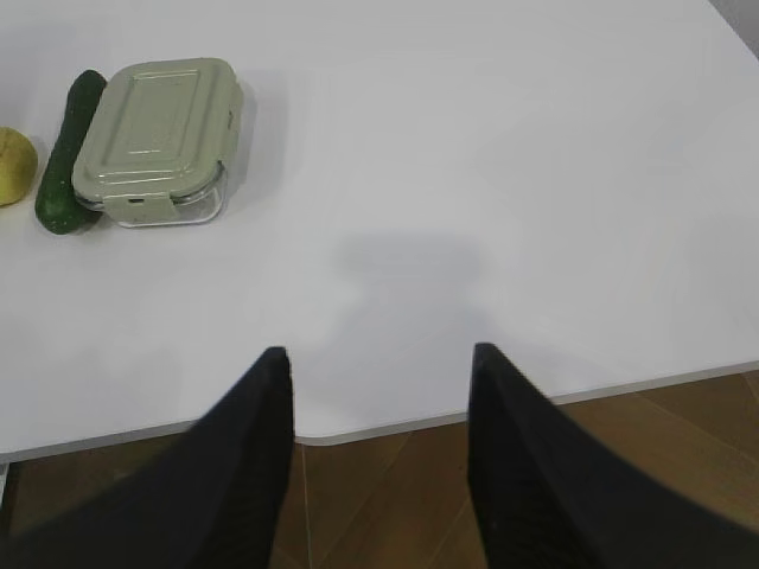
Relative to the lemon, is a rightward gripper move in the camera view a move away from or toward it?
Away from
If I flick the cucumber sideways toward whichever left-or-right border of the image is closest, does it go right or left?
Left
Taking rightward in the camera view as positive, is the sideways position of the cucumber minus that of the gripper negative or positive?
Negative
In the camera's view, would moving the gripper a little to the left bring it sideways nearer to the lemon?
Yes
